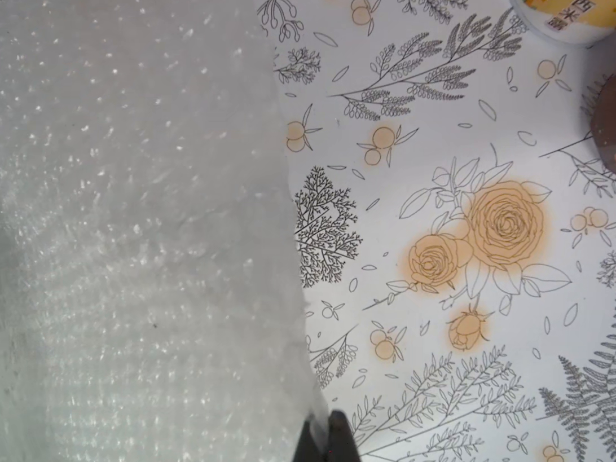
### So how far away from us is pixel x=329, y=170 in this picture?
20.4 centimeters.

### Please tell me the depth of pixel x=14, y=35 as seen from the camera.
20.6 centimeters.

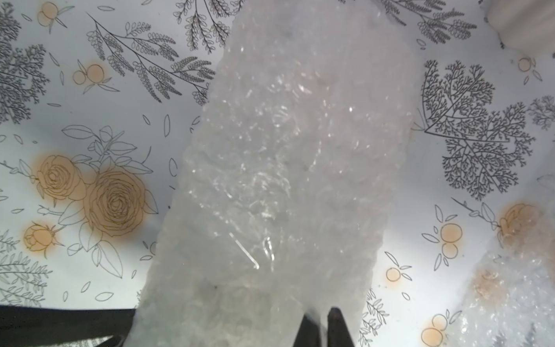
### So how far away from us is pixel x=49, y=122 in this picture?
19.7 centimeters.

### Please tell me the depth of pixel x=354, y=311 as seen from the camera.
15.6 centimeters.

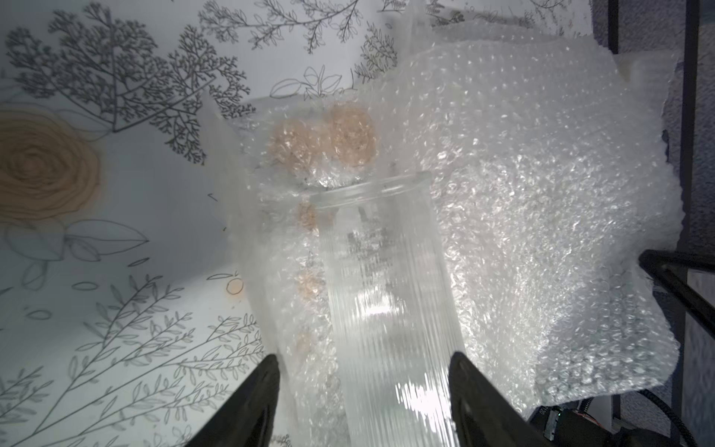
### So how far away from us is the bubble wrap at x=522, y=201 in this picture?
17.9 centimeters.

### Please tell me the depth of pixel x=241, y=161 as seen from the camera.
13.4 centimeters.

